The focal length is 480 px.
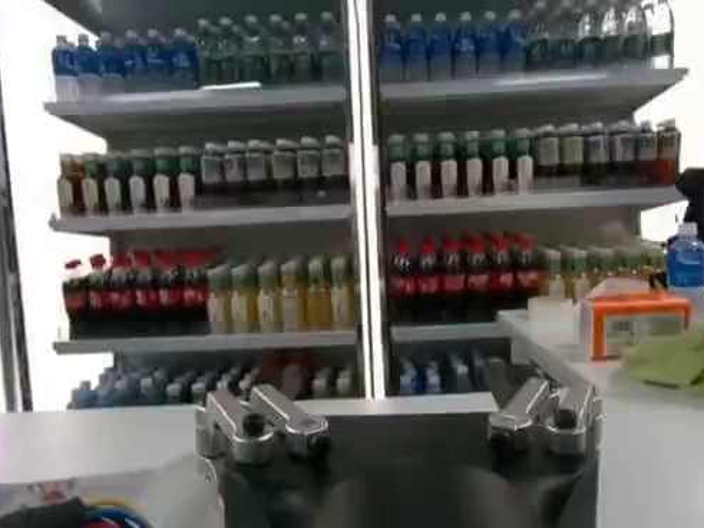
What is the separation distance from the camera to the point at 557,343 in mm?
835

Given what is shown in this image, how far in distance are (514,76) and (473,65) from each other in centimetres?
13.1

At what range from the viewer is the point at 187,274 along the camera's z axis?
1418mm

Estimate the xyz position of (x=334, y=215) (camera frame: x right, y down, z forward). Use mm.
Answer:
(-47, -136, 1368)

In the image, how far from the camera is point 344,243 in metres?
1.710

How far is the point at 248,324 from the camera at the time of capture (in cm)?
139.2

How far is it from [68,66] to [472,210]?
1281 mm

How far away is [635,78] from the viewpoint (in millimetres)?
1321

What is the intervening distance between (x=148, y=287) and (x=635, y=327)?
1.257 m

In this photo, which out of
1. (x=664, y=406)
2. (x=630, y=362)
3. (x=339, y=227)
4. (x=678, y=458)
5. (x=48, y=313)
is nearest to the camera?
(x=678, y=458)

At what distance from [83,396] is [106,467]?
3.792ft

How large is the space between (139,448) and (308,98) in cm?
111.9

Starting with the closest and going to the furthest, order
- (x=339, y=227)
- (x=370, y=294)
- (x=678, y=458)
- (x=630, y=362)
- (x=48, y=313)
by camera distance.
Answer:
(x=678, y=458) → (x=630, y=362) → (x=370, y=294) → (x=339, y=227) → (x=48, y=313)

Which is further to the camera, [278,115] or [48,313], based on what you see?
[48,313]

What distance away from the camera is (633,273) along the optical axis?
50.56 inches

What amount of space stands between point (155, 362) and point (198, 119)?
0.815m

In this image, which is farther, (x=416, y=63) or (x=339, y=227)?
(x=339, y=227)

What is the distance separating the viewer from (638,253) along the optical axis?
1300mm

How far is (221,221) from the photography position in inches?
54.40

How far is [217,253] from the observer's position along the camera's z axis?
1.602 m

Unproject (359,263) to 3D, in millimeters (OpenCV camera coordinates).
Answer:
(20, -1, 1235)

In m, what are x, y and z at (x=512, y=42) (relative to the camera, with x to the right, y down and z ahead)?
(0.470, -0.646, 1.365)

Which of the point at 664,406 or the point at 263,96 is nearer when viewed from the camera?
the point at 664,406
